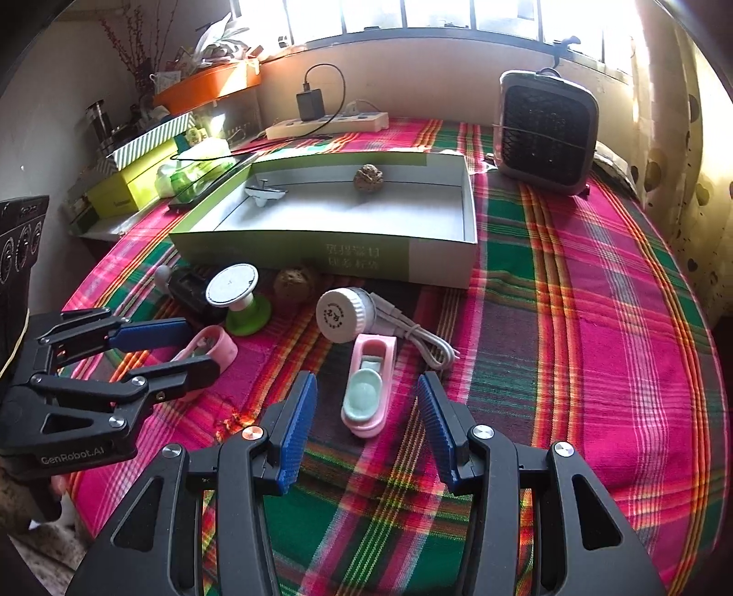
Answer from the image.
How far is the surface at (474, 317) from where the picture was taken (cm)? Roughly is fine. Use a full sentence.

The depth of the surface at (474, 317) is 15 centimetres.

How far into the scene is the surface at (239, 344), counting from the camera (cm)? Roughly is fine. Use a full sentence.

From the viewpoint of this photo, the surface at (239, 344) is 16 centimetres away.

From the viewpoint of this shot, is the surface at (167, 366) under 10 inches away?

yes

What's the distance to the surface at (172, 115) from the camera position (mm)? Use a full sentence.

The surface at (172, 115) has a depth from the camera of 436 millimetres.

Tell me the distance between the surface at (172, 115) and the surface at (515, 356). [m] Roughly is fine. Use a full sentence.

The Euclidean distance from the surface at (172, 115) to the surface at (515, 356) measures 0.78 metres.

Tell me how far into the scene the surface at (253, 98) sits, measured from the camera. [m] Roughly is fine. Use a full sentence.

Measured from the camera, the surface at (253, 98) is 0.53 metres away.

